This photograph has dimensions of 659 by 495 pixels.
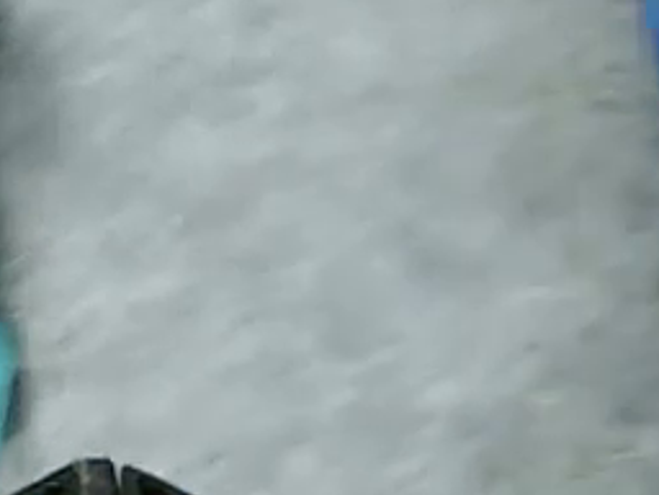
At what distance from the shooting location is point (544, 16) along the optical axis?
315 mm

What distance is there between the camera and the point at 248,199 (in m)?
0.305

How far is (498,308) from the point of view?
0.308m

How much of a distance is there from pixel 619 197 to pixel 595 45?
39 millimetres

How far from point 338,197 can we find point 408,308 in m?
0.034

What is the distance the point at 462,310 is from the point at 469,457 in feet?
0.123

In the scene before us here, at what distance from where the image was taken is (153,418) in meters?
0.298

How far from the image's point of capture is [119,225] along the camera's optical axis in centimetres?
30.1

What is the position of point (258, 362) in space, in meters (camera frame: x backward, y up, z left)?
(-0.302, -0.030, 0.018)

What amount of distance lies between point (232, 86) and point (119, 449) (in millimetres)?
99

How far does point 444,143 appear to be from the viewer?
1.019 feet

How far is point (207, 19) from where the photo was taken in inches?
12.10

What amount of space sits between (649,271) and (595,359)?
0.026m

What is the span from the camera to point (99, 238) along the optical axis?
30.0cm

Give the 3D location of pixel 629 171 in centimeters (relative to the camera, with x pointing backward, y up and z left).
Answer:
(-31.4, 1.9, -7.5)

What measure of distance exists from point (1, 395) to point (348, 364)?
8.9cm

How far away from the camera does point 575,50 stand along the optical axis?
31.5 centimetres

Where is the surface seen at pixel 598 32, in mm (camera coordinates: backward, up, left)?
(-316, 55, -68)
